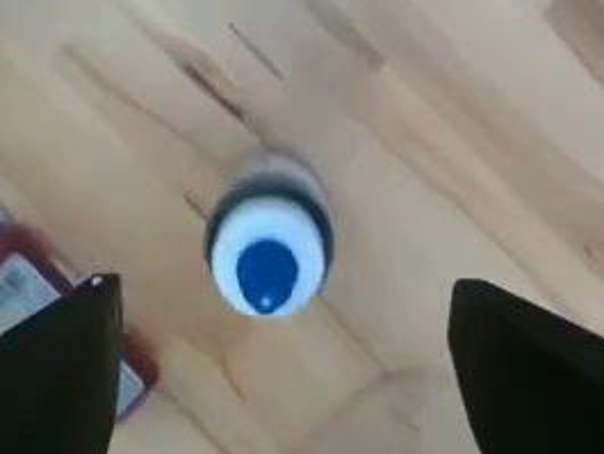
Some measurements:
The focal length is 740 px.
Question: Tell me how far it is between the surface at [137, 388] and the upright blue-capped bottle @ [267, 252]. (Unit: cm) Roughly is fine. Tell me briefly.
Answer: 11 cm or so.

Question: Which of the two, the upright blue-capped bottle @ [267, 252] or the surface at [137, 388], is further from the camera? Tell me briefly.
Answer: That's the surface at [137, 388].

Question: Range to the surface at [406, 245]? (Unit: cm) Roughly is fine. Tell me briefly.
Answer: The surface at [406, 245] sits about 28 cm away.

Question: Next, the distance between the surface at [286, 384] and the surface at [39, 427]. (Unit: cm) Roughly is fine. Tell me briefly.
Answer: Approximately 23 cm.

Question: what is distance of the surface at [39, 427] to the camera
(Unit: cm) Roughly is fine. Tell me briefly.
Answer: Its depth is about 7 cm.

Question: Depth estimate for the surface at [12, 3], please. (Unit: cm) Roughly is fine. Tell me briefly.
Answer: Somewhere near 26 cm.

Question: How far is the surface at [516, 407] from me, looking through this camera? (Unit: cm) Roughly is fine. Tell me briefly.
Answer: Roughly 9 cm from the viewpoint.

